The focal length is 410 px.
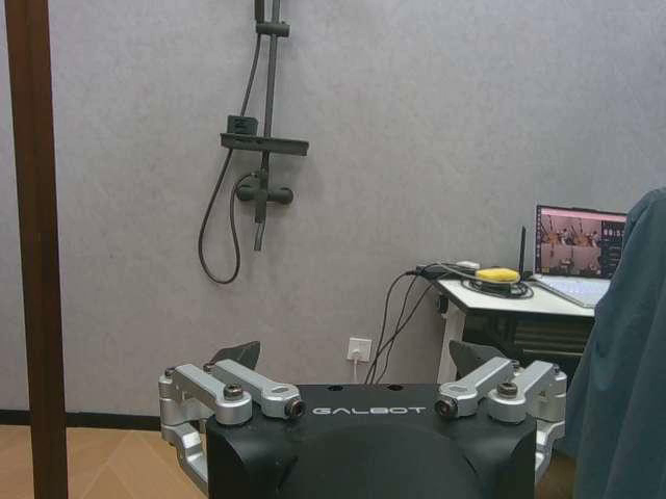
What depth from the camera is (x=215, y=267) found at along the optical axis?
1.49 metres

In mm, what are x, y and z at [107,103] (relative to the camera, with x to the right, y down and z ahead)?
(-762, -510, 1364)

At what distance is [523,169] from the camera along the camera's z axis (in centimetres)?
148.4

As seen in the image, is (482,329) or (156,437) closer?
(482,329)

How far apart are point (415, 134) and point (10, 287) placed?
1.54 metres

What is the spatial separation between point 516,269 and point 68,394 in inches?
69.38

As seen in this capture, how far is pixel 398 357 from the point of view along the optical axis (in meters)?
1.58

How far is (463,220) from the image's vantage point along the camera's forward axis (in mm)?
1507

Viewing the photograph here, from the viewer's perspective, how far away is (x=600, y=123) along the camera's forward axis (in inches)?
57.74

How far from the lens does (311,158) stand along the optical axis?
143.8 cm

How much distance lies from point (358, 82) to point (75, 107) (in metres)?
0.96

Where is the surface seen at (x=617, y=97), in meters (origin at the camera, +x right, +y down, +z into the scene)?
(1.012, -0.567, 1.453)

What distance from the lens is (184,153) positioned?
1407mm

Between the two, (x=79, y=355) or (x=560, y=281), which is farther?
(x=79, y=355)

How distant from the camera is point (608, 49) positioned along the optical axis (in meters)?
1.42

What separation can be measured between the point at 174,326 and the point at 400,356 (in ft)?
2.81

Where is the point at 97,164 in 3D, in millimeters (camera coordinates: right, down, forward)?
(-816, -311, 1397)

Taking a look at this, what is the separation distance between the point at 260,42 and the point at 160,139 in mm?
471

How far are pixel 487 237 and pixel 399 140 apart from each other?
1.598 ft

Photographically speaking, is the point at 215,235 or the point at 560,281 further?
the point at 215,235

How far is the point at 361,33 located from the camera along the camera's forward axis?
1.37 m
